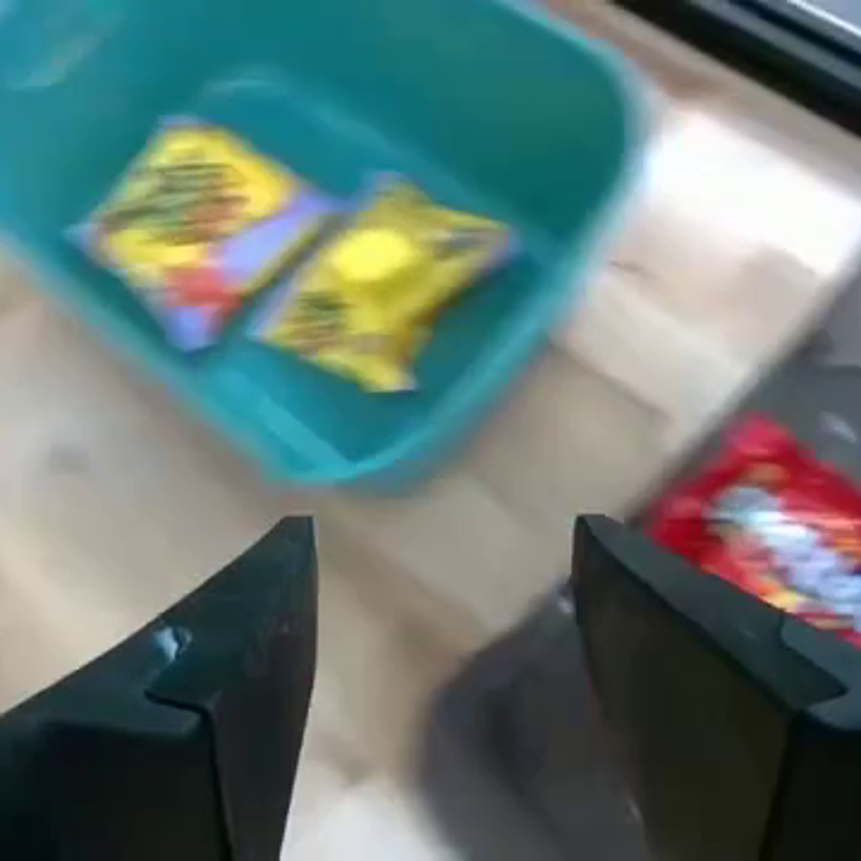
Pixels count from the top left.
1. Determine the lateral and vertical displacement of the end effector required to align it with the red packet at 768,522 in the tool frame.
Right 9.1 centimetres / down 4.1 centimetres
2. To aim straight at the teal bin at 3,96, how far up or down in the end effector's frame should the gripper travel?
Up 6.8 centimetres
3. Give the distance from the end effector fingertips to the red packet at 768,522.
13.4 centimetres
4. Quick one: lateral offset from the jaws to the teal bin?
Left 14.1 centimetres
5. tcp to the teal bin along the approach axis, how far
18.6 centimetres
